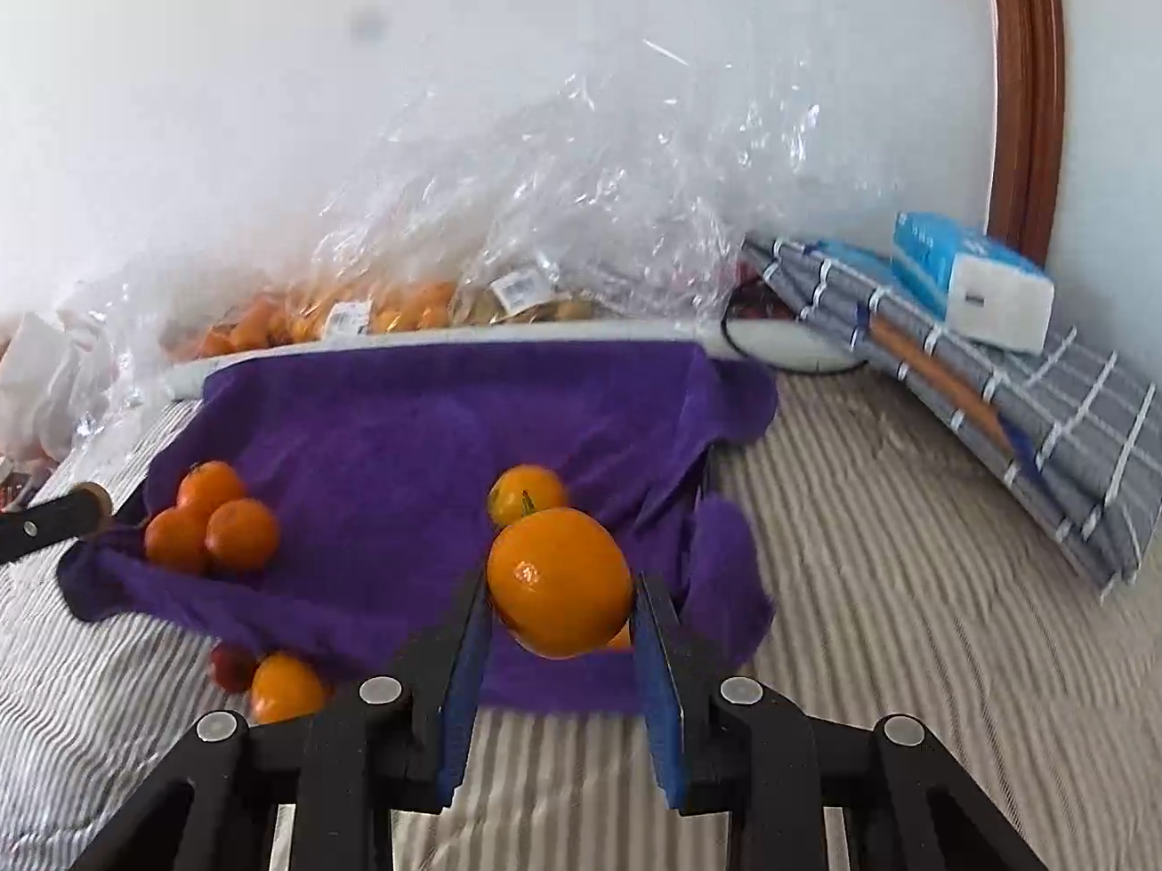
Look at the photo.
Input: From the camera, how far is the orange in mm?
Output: 108 millimeters
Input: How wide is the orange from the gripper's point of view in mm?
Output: 30 millimeters
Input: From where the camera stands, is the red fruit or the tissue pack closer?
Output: The red fruit
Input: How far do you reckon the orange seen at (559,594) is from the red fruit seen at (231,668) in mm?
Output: 172 millimeters
